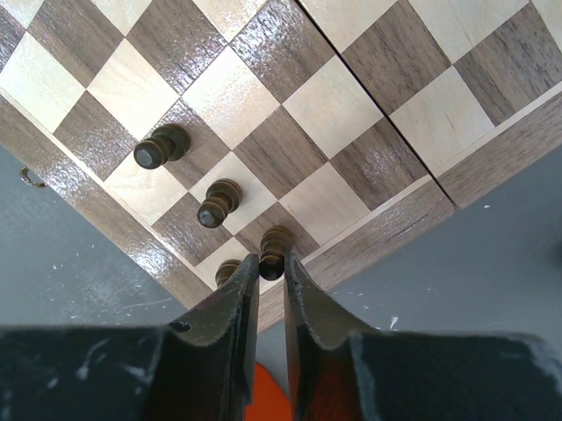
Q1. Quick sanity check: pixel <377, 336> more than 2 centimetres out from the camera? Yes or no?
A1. Yes

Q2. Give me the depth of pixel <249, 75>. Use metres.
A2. 0.137 metres

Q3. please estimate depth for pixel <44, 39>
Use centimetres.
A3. 14.0 centimetres

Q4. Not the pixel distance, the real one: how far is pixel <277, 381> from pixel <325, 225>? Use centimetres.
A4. 14.4 centimetres

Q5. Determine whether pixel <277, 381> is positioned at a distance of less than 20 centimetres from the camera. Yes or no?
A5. No

